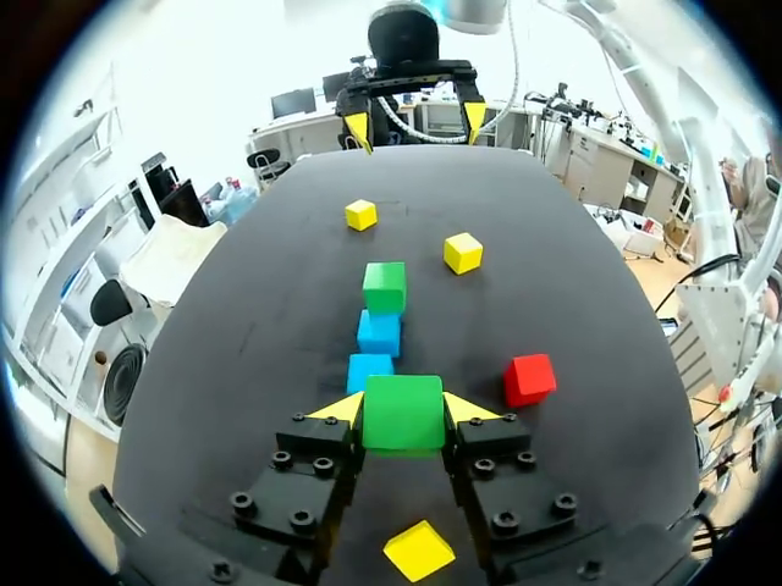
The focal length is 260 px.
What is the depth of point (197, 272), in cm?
32.5
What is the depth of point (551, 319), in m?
0.231
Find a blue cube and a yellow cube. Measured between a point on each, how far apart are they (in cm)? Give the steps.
Blue cube: at (364, 365), depth: about 18.1 cm
Yellow cube: at (462, 255), depth: about 25.9 cm
Gap in the image plane: about 12.9 cm
Depth gap = 25.9 - 18.1 = 7.8 cm
Total distance = sqrt(gap in the image plane^2 + depth gap^2) = sqrt(12.9^2 + 7.8^2) = 15.1 cm
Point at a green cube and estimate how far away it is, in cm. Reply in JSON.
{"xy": [403, 405], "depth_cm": 9.3}
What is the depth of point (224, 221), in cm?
153.8
